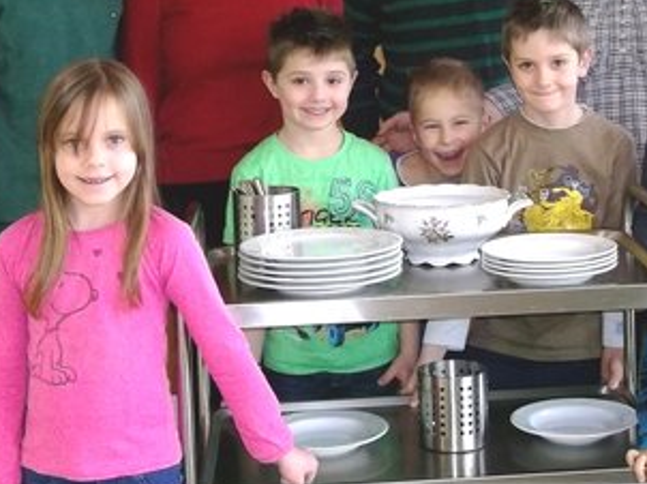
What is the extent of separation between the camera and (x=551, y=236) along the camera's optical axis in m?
2.61

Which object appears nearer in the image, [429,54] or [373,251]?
[373,251]

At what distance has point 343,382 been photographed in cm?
293

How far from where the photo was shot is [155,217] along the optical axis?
2.36 m

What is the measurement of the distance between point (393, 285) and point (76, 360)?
1.62ft

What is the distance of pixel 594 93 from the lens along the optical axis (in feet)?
9.94

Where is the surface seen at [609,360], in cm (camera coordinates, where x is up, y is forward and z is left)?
(-22, 292, -53)

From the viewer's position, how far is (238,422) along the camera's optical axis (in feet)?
7.91

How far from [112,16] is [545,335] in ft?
3.33

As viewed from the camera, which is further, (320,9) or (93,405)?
(320,9)

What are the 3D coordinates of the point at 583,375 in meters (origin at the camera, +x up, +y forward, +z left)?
(-0.25, 2.99, -0.49)

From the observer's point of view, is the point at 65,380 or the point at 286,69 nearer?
the point at 65,380

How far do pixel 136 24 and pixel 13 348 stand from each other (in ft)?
2.94

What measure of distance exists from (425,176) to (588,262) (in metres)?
0.59

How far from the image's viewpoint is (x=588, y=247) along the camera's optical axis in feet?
8.37

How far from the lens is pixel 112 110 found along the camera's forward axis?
229cm

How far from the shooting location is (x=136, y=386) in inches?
91.7

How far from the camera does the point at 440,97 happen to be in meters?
2.93

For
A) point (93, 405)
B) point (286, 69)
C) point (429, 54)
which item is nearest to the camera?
point (93, 405)

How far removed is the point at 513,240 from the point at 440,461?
0.38 meters

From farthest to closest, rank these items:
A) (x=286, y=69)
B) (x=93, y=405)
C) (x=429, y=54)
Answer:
(x=429, y=54) > (x=286, y=69) > (x=93, y=405)

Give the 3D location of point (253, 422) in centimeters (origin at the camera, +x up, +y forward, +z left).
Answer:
(-27, 239, 10)

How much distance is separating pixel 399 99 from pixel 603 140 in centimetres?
65
